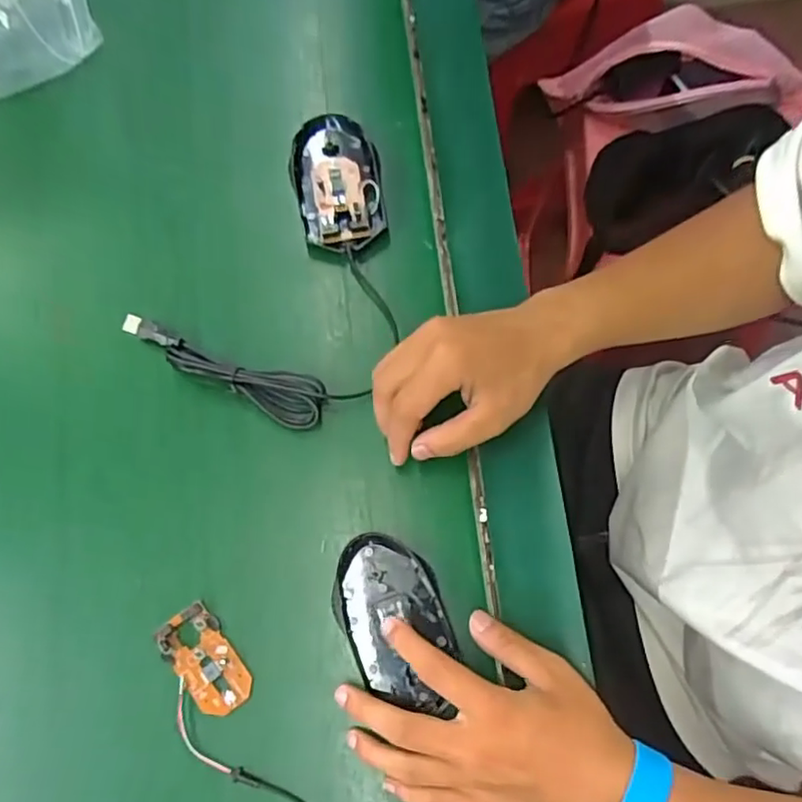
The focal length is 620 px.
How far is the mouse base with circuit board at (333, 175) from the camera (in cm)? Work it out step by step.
Edge pixels: (329, 113), (347, 253)
Real size ≈ 10.4 cm
Apparent size = √((347 - 329)² + (253 - 113)²) = 141 px
Distance from the camera = focal length · real size / apparent size = 620 · 10.4 / 141 = 45.7 cm
